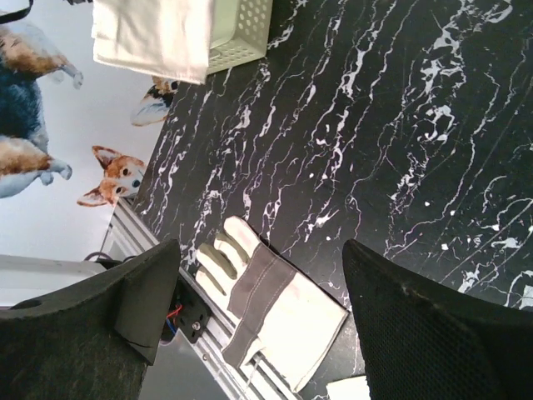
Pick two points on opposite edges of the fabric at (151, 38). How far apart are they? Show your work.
Physical size ≈ 12.3 cm
Opposite edges: (91, 34), (209, 42)
Size in the image = √((209 - 91)² + (42 - 34)²) = 118 px
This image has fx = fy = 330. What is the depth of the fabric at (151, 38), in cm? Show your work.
Depth = focal length × physical size / size in the image = 330 × 12.3 / 118 = 34.4 cm
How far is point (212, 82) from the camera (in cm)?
62.5
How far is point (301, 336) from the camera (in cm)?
42.0
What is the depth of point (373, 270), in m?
0.11
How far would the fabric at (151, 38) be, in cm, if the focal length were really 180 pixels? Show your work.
Depth = focal length × physical size / size in the image = 180 × 12.3 / 118 = 18.8 cm
